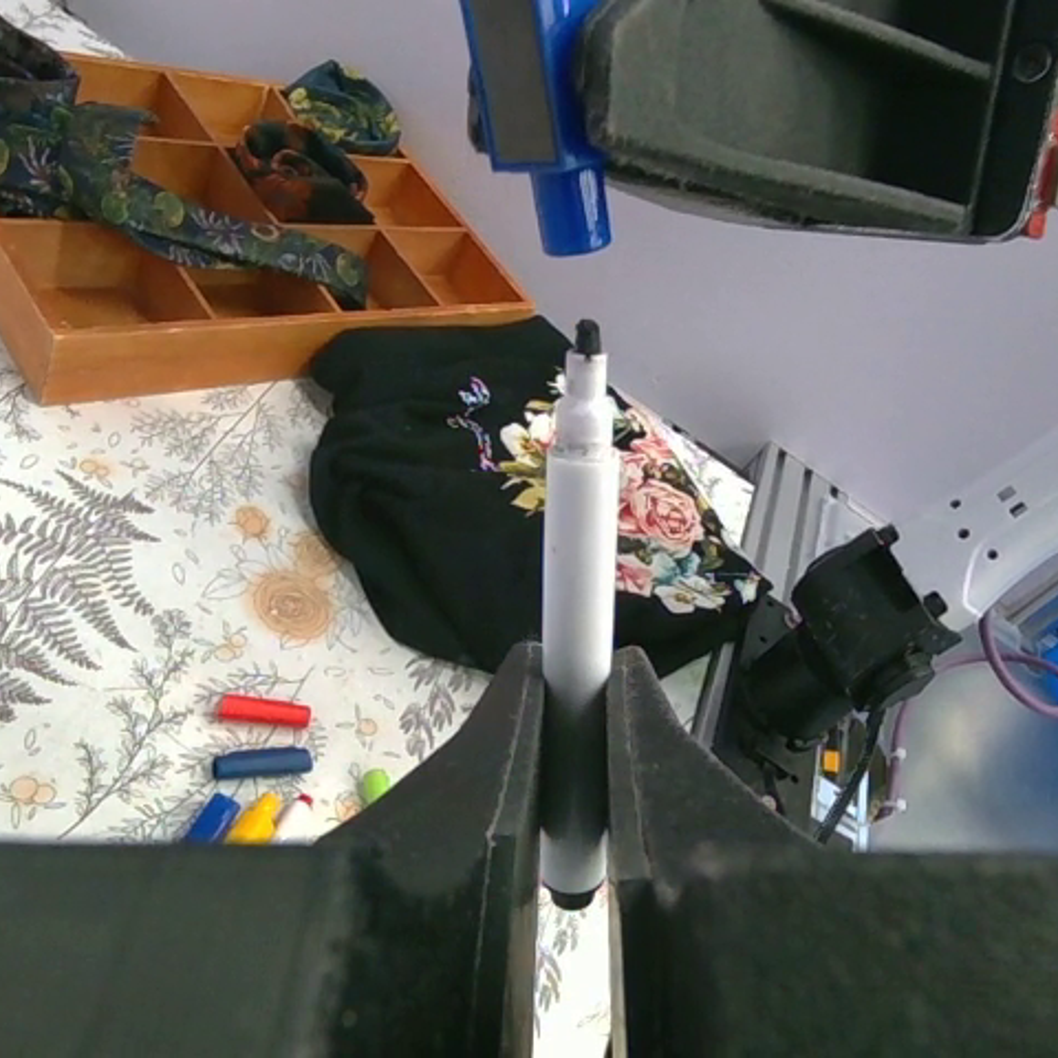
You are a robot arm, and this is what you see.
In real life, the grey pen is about 7.7 cm long.
